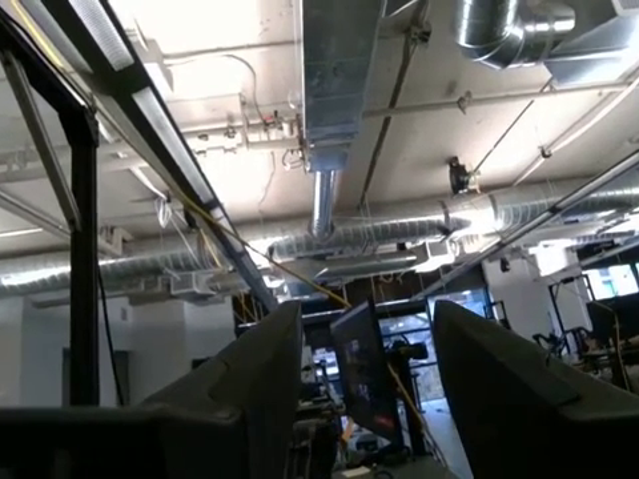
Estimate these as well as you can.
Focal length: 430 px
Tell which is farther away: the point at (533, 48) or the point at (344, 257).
Farther: the point at (344, 257)
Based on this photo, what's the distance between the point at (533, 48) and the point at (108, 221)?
Just about 405 cm.
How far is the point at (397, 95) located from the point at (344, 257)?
They're about 290 cm apart.
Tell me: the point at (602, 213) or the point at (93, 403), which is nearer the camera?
The point at (93, 403), it seems.
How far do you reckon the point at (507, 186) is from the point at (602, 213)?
That's roughly 110 cm.
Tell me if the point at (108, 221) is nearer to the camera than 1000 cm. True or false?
true
